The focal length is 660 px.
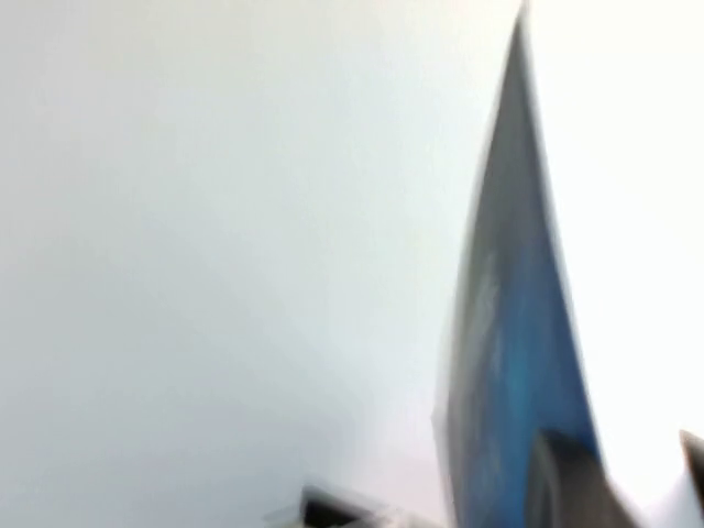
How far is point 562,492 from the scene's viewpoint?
85mm

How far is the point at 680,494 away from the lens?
0.10m

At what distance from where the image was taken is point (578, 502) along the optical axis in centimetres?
8.3

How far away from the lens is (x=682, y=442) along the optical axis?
4.02 inches

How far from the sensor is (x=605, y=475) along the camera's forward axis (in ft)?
0.29

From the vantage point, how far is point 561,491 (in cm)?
8.6
